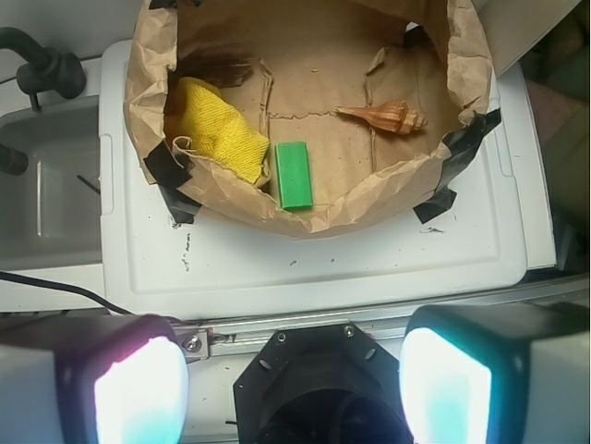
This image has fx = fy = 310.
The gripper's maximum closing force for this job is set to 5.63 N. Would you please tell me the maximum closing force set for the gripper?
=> 5.63 N
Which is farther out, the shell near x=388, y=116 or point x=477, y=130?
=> the shell near x=388, y=116
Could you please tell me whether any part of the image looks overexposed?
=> Yes, the bright glowing areas on the gripper at the bottom left and bottom right are overexposed.
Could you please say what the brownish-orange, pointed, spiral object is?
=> A seashell
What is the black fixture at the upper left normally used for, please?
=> Dispensing water into the sink
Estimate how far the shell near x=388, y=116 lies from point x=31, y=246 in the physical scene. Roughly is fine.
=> 37 centimeters
